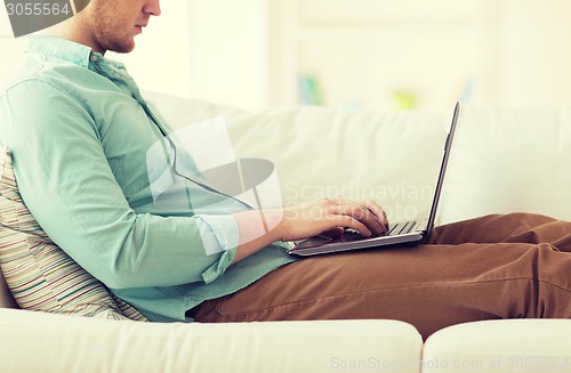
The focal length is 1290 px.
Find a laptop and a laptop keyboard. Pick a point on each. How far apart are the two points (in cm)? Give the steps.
Laptop: at (395, 230), depth ≈ 224.1 cm
Laptop keyboard: at (391, 230), depth ≈ 227.0 cm
Difference in the image plane ≈ 0.6 cm
Depth difference = 227.0 − 224.1 = 2.9 cm
Total distance = √(difference in the image plane² + depth difference²) = √(0.6² + 2.9²) = 3.0 cm
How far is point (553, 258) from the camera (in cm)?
199.2
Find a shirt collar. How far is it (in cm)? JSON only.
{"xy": [69, 51], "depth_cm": 216.0}
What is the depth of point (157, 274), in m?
2.002
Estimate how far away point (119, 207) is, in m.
1.983
